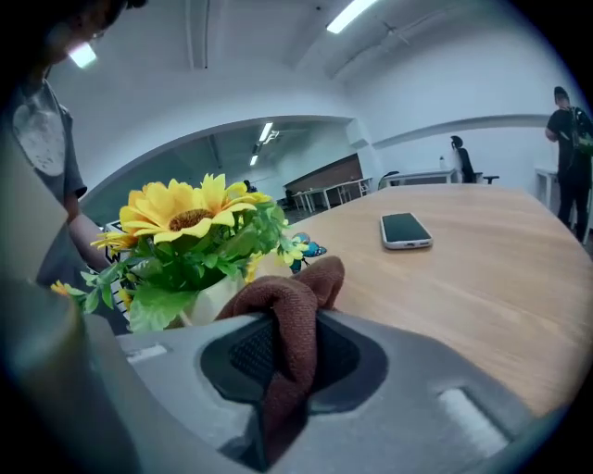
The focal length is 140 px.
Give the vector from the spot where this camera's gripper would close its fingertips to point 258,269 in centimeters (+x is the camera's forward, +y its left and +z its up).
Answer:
(18.5, 8.0, -1.7)

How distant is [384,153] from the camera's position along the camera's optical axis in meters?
2.456

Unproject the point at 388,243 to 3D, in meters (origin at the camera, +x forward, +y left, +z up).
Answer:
(0.211, -0.150, -0.010)

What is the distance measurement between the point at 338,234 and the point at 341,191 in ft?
12.098

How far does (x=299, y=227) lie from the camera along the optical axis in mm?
516

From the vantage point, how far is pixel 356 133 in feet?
8.249

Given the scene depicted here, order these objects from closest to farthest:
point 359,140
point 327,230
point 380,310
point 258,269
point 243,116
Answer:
point 380,310, point 258,269, point 327,230, point 243,116, point 359,140

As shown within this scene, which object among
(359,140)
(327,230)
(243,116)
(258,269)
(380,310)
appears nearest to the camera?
(380,310)

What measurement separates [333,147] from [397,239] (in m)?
4.276

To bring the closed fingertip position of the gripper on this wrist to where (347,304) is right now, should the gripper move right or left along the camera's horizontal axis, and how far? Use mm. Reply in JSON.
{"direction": "right", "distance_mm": 61}

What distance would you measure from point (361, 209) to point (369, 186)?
10.279ft

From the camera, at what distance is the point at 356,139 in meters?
2.589

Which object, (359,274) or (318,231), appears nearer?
(359,274)

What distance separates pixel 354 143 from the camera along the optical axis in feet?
8.777

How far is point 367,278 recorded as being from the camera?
17.1 centimetres

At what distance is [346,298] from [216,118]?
2.453 m

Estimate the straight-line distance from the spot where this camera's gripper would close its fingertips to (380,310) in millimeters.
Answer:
93

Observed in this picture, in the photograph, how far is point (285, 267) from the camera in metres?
0.269

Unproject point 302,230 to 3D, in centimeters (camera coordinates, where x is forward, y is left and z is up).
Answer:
(47.7, -1.1, 2.6)

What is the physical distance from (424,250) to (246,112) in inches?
98.56

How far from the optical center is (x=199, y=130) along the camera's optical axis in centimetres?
136.9

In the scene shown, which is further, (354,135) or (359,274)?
(354,135)

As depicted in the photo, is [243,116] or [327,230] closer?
[327,230]

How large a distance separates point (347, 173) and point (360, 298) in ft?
13.520

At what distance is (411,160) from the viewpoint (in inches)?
80.95

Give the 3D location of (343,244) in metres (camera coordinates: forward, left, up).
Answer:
(0.284, -0.092, -0.015)
